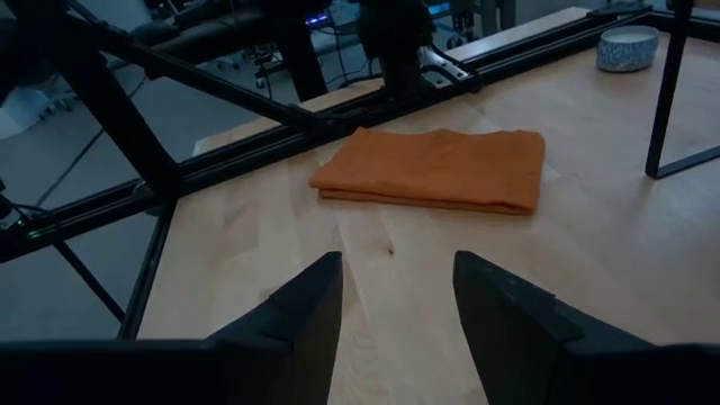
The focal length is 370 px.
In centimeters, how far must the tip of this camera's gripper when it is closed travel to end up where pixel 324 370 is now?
3.9

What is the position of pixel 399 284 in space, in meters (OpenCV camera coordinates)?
(0.031, 0.065, 0.298)

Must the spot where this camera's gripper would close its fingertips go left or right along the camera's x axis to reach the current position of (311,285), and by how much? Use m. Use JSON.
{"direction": "left", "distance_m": 0.022}

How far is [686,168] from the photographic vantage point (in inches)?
12.21

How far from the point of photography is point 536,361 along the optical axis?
0.064 meters

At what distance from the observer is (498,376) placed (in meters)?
0.078

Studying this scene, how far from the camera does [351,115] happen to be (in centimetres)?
51.2

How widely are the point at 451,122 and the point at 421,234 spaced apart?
20.2 cm

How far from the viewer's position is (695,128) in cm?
34.5

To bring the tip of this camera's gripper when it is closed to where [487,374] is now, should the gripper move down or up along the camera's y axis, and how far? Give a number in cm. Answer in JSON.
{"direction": "down", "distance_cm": 2.1}

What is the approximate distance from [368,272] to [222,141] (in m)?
0.420

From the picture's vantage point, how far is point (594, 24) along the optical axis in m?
0.564

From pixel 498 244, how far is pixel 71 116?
5.703 metres

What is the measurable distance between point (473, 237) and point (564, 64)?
14.30 inches

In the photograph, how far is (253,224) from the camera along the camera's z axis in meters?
0.417

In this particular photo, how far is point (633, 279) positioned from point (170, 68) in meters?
0.494

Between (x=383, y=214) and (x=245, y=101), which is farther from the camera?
(x=245, y=101)

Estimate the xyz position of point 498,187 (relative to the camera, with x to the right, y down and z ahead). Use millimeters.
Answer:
(125, -15, 334)

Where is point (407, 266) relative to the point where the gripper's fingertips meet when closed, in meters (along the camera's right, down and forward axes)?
(0.028, 0.034, 0.201)

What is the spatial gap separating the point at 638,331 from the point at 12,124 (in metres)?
5.891

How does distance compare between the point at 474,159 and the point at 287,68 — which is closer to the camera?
the point at 474,159

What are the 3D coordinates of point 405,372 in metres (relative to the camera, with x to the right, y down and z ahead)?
(0.029, 0.112, 0.241)

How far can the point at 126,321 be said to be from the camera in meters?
0.351

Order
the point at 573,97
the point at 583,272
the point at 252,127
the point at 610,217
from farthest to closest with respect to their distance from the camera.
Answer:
the point at 252,127 > the point at 573,97 > the point at 610,217 > the point at 583,272

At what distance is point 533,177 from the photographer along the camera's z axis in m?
0.337

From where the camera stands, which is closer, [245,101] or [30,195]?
[245,101]

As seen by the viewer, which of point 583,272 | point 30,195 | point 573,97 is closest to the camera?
point 583,272
